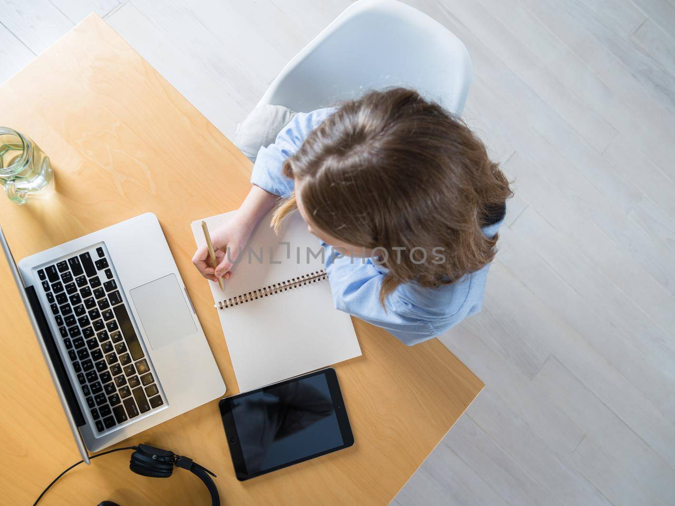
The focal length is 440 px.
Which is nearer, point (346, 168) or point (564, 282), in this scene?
point (346, 168)

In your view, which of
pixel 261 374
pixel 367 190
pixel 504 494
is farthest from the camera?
pixel 504 494

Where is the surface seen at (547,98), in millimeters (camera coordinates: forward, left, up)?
(1494, -707, 521)

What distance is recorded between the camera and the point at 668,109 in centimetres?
152

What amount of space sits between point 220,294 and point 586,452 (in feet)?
4.25

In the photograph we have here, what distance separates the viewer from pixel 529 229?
1445 millimetres

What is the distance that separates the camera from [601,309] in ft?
4.69

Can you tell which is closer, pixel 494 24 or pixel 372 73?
pixel 372 73

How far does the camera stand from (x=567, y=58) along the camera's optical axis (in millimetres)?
1515

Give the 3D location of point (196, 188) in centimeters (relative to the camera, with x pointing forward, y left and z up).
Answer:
(76, 24, 11)

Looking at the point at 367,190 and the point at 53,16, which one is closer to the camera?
the point at 367,190

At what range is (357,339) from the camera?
0.75m

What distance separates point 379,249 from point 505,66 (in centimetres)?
122

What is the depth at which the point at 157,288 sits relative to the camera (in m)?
0.73

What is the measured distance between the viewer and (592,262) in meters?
1.44

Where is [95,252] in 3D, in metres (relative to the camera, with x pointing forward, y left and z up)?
(0.72, 0.40, 0.00)

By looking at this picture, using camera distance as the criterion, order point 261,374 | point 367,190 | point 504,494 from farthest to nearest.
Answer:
point 504,494, point 261,374, point 367,190

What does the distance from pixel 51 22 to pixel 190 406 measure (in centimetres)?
135

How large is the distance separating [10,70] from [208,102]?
0.60 meters

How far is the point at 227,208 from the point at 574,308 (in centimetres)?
119

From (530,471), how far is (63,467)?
1.27m

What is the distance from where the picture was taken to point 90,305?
28.1 inches

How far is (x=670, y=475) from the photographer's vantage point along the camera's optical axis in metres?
1.41
